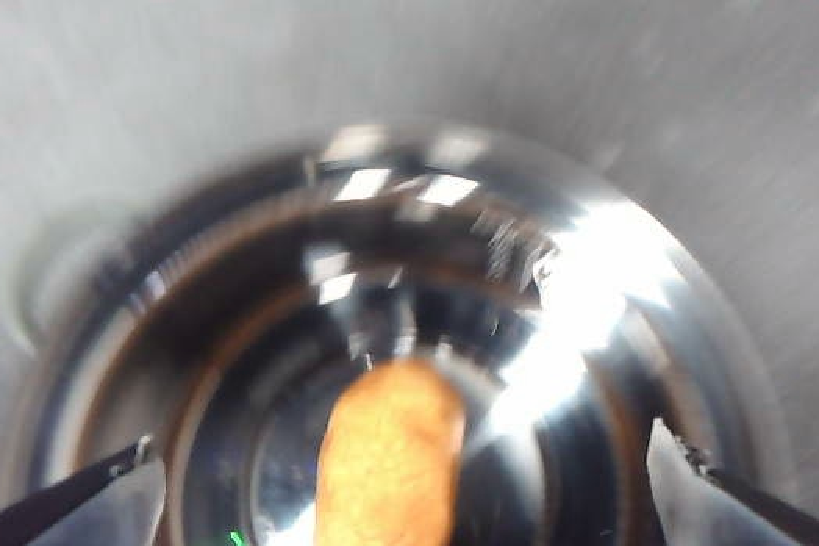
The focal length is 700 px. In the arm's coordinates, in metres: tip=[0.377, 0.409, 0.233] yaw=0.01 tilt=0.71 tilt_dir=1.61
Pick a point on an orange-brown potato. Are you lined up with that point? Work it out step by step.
Orange-brown potato: pixel (386, 481)
Where the gripper would land, going straight down: (415, 507)
Error right in the picture ≈ -0.010 m
Error up in the picture ≈ 0.009 m
Picture right, in the arm's axes = (cos(yaw), sin(yaw)) = (cos(0.01), sin(0.01)) = (1.000, 0.010)
Picture up, in the arm's axes = (-sin(yaw), cos(yaw)) = (-0.010, 1.000)
Move = error right * picture right + error up * picture up = -0.010 * (1.000, 0.010) + 0.009 * (-0.010, 1.000) = (-0.010, 0.009) m
New position = tip + move = (0.377, 0.409) + (-0.010, 0.009) = (0.367, 0.418) m
Distance to move = sqrt((-0.010)^2 + 0.009^2) = 0.013 m
Lined up (within 0.02 m)? 0.013 < 0.02, so yes
